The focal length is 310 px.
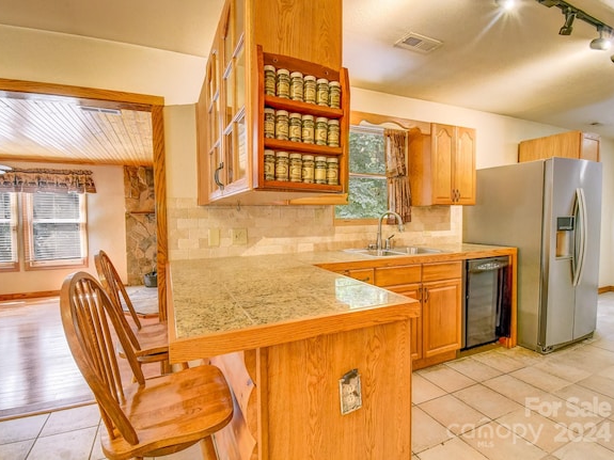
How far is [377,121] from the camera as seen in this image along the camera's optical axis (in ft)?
9.73

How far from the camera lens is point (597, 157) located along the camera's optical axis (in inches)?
151

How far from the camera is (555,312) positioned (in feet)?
9.63

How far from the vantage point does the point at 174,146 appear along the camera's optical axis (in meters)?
2.29

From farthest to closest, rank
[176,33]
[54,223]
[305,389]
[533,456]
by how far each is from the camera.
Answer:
[54,223]
[176,33]
[533,456]
[305,389]

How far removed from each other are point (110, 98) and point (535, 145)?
4.54 meters

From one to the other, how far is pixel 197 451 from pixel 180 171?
1.81 meters

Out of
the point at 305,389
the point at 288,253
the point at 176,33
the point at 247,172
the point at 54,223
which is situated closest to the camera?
the point at 305,389

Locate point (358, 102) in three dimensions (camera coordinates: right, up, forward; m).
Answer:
(0.48, 1.21, 3.03)

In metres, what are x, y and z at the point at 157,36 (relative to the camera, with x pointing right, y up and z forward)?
(-1.00, 1.29, 2.05)

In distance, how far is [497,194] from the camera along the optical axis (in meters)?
3.27

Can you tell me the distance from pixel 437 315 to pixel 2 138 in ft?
18.7

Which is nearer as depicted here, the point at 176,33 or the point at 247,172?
the point at 247,172

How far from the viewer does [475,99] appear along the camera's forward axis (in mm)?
3420

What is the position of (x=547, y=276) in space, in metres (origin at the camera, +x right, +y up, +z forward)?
(2.12, -0.42, 2.89)

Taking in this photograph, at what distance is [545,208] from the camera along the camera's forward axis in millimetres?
2873

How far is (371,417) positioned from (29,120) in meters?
4.39

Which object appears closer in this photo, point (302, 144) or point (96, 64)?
point (302, 144)

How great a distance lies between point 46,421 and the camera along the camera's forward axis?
1.98 metres

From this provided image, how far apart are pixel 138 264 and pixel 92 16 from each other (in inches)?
204

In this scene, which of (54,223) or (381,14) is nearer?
(381,14)

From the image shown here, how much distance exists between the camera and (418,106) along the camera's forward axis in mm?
3385

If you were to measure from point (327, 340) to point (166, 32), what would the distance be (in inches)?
85.0
